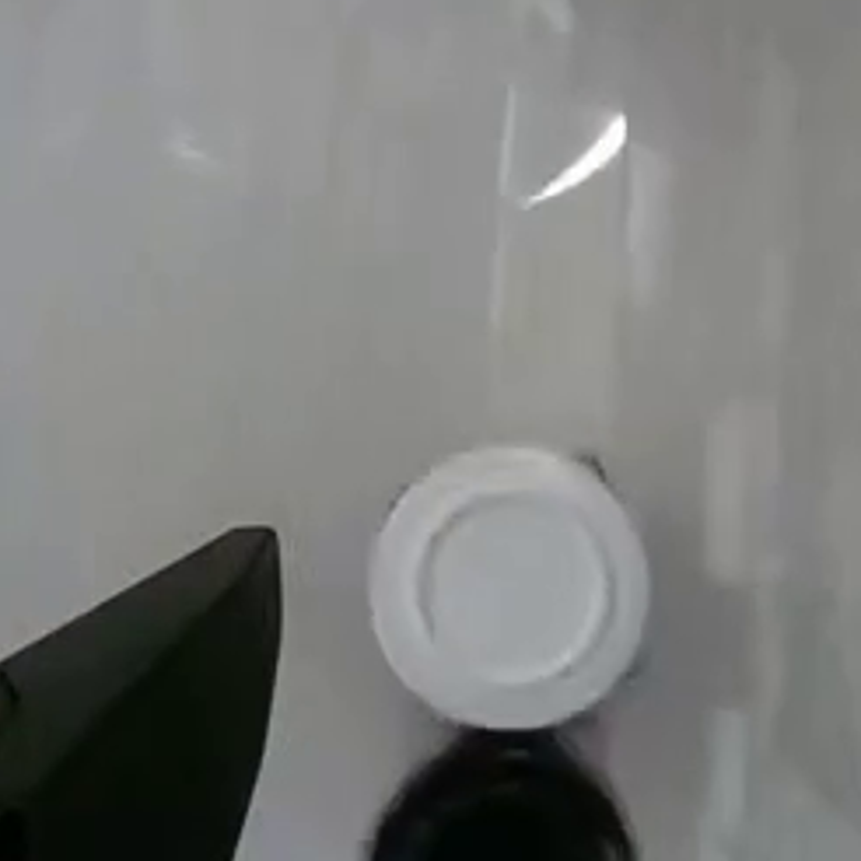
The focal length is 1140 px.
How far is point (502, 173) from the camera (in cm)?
30.1
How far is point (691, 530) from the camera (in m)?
0.287
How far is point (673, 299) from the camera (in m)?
0.294
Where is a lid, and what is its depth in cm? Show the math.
Position in the image: (505, 568)
Endpoints: (372, 588), (649, 588)
Span in pixels = 649 - 372 = 277 px
True span ≈ 4.4 cm
Distance = focal length · true span / span in pixels = 1140 · 4.4 / 277 = 18.1 cm
